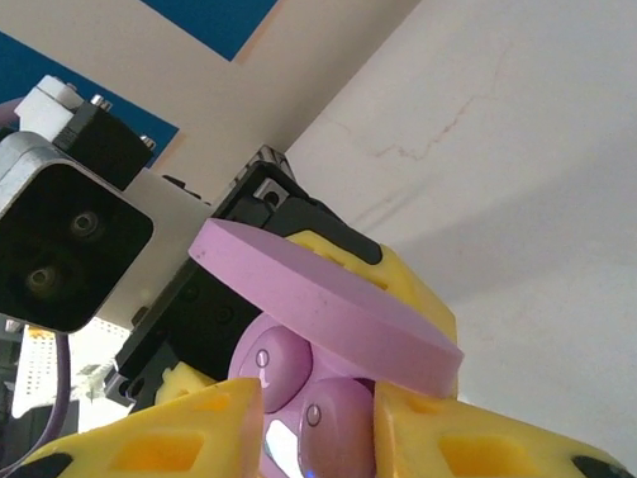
### Range to pixel (419, 434), in inches?
Approximately 3 inches.

### Is the distance from the camera to pixel (272, 137) greater than the distance to pixel (138, 348)? Return a boolean.
True

### Estimate the distance from the camera to pixel (364, 315). (Unit: inches)
Approximately 3 inches.

